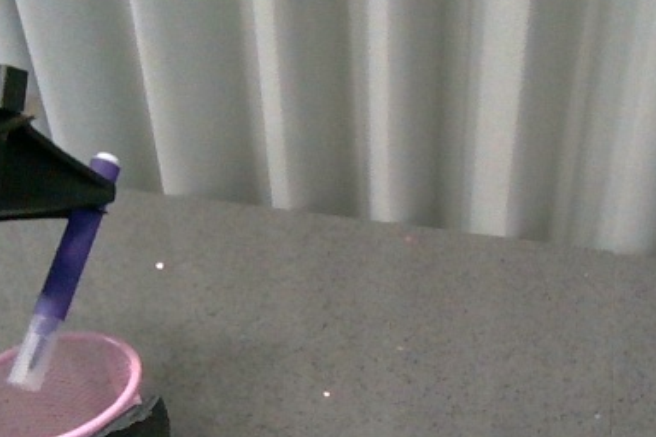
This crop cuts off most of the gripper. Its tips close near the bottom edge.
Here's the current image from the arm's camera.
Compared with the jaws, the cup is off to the left.
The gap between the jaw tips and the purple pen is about 31.5 cm.
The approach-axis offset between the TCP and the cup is 20.1 cm.
